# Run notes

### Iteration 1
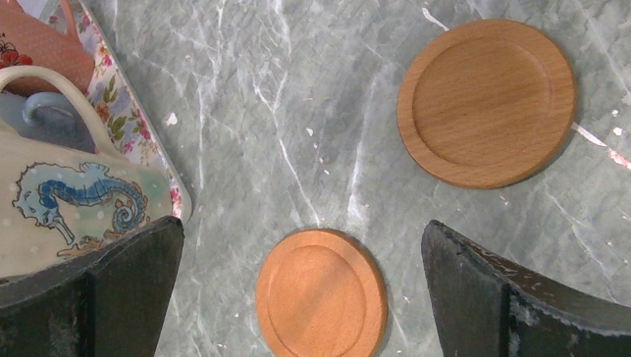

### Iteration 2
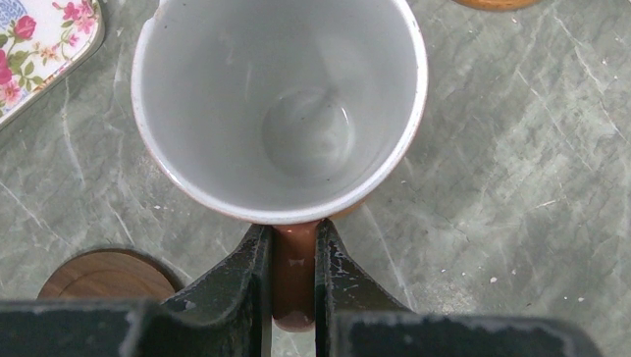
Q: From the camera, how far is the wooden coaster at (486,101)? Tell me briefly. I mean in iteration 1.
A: Approximately 22.0cm.
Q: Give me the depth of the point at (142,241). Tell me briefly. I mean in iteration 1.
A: 11.8cm.
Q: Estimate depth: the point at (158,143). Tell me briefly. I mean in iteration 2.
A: Somewhere near 11.4cm.
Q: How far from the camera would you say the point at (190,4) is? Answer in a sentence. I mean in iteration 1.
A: I'd estimate 35.4cm.
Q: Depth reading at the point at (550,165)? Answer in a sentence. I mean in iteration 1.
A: It's 20.8cm away.
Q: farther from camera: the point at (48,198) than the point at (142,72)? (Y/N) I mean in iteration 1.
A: N
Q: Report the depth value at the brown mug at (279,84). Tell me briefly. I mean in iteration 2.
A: Approximately 18.1cm.
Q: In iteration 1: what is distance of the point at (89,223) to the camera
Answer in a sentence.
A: The point at (89,223) sits about 27.0cm away.
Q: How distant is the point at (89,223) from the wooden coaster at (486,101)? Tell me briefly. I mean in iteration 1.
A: Approximately 24.8cm.
